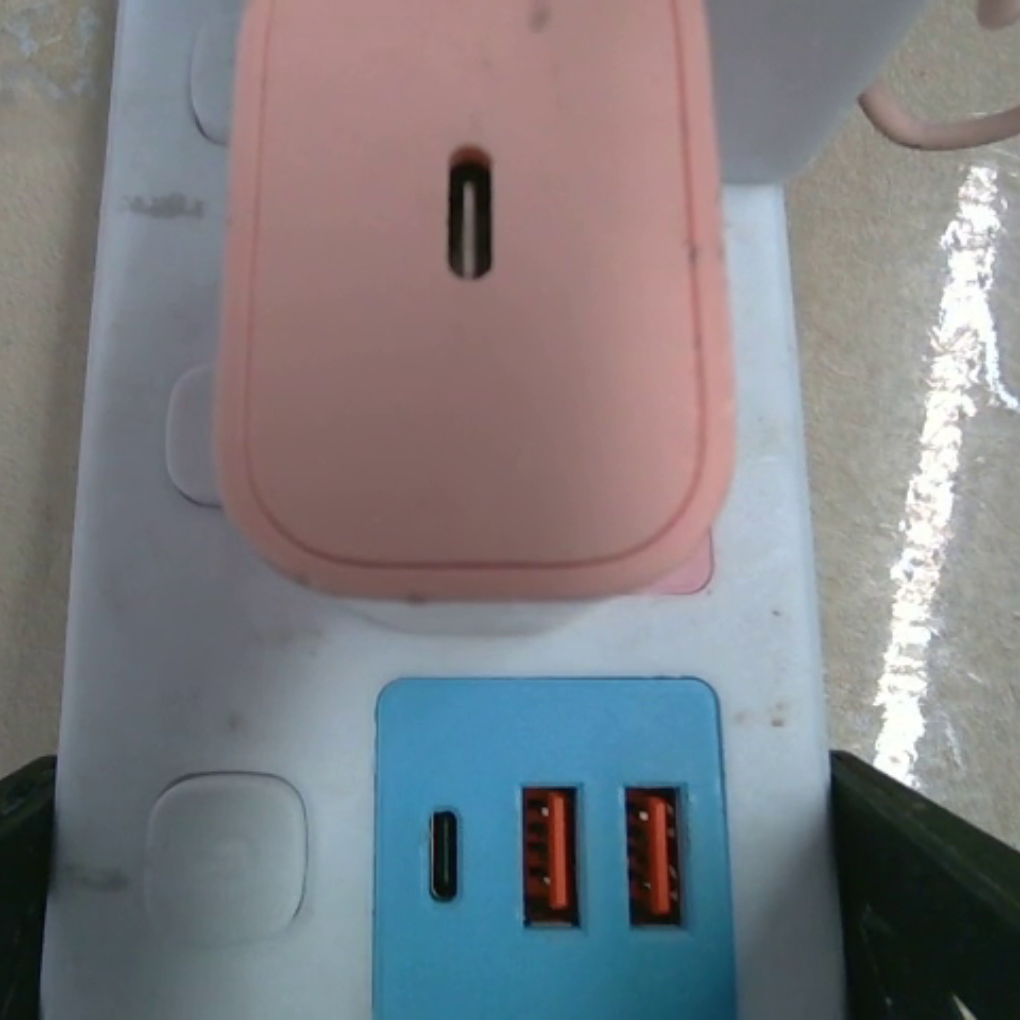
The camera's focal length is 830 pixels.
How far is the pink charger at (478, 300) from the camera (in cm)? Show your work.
Real size ≈ 3.3 cm
Edges: (224, 300), (725, 300)
Size in pixels = 725 - 224 = 501 px
Depth = focal length × real size / size in pixels = 830 × 3.3 / 501 = 5.5 cm
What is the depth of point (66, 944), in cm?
7.8
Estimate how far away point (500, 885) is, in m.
0.07
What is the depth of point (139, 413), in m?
0.08
